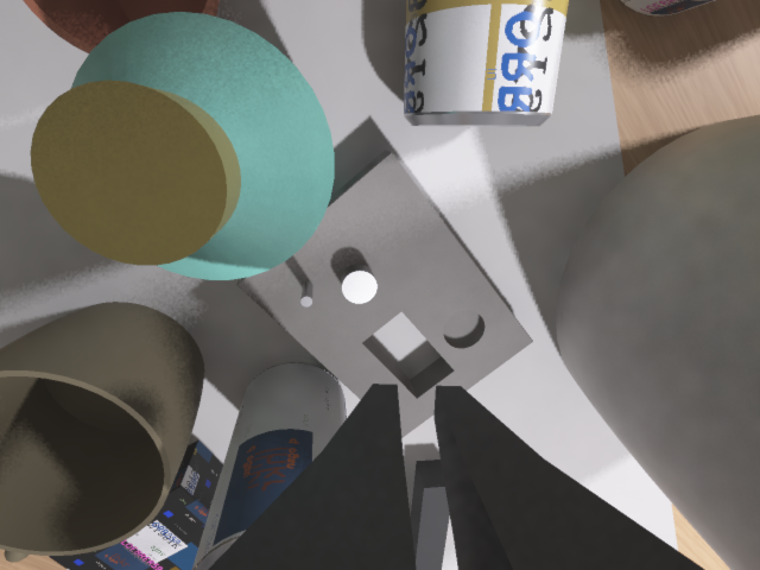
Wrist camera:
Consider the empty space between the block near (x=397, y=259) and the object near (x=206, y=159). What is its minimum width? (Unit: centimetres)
0.7
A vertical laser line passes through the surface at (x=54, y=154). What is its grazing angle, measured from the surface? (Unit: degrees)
90
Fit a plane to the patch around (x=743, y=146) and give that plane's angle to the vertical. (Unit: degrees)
5
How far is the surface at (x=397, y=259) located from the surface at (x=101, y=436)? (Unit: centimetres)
20.8
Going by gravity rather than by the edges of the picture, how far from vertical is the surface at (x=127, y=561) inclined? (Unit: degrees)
90
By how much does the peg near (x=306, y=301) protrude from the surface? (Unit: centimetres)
2.1
